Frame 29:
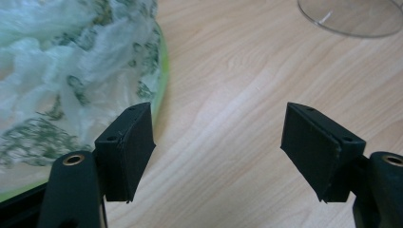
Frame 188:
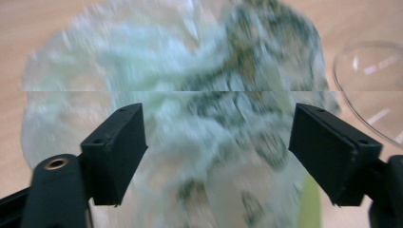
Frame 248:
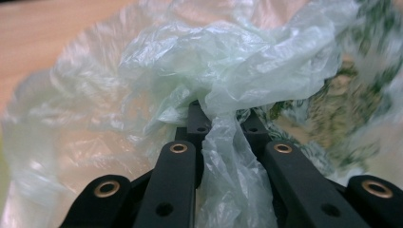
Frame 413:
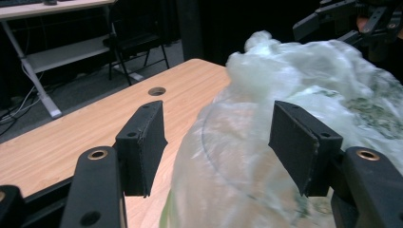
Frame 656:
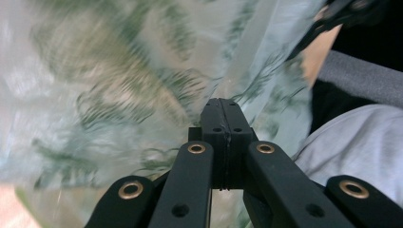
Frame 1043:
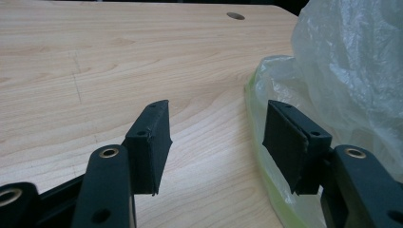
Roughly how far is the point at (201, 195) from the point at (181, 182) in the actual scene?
0.8 in.

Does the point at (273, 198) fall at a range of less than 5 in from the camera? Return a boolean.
False

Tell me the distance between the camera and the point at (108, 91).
9.7 in.

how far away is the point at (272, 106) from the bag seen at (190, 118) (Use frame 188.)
3.5 in.

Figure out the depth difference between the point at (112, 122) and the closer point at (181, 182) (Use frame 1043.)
1.3 in.

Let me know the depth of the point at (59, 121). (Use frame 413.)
18.9 in.

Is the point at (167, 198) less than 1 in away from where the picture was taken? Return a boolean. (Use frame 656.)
False

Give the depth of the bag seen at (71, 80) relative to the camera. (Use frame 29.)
5.8 in.

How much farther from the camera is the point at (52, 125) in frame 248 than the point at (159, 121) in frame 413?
2.7 in.

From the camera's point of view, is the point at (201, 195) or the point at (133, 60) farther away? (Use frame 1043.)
The point at (133, 60).

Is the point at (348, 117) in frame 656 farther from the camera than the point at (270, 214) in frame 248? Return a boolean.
True

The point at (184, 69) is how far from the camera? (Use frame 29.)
9.3 in.

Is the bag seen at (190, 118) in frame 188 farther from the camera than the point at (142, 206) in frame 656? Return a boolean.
True

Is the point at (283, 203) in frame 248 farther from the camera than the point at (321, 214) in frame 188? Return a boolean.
False

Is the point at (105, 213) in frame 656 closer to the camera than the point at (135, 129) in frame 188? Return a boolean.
True

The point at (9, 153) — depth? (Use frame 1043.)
6.7 in.

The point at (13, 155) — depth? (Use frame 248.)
5.6 in.

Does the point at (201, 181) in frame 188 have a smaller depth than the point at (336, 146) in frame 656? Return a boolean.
True

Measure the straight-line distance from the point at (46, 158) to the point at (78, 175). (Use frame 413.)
16.7 in.

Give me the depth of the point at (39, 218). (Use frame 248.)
4.4 in.

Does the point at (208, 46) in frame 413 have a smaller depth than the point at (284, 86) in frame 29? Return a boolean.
False

